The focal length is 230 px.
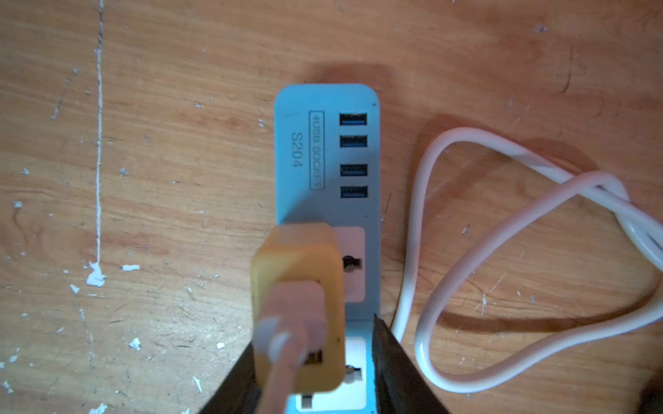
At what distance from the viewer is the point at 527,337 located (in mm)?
146

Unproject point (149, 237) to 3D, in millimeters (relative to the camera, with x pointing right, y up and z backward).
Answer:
(-104, -20, -138)

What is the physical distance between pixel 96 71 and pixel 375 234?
0.178 meters

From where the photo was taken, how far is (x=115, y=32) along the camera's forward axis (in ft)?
0.434

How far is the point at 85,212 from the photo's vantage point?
0.136m

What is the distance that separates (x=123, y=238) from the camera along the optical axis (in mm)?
138

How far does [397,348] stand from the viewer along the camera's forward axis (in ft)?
0.256

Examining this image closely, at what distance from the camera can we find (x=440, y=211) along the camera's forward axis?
5.51 inches

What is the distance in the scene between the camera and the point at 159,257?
138 mm

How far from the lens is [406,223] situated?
5.51 inches

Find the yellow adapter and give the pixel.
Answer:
(297, 250)

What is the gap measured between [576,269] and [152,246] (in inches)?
10.25

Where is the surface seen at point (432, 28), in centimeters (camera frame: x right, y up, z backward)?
(6.4, 9.5, -13.6)

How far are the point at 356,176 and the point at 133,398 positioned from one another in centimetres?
18.4

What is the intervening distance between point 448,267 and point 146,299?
184mm
